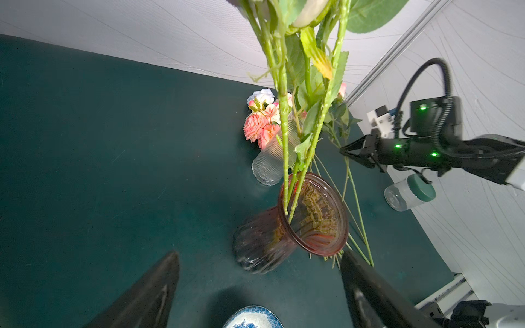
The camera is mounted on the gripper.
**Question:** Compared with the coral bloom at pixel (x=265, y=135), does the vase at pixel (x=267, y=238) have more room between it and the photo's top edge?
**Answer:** Yes.

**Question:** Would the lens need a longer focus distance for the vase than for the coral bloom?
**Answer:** No.

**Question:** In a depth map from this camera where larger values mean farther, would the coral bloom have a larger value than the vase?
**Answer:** Yes.

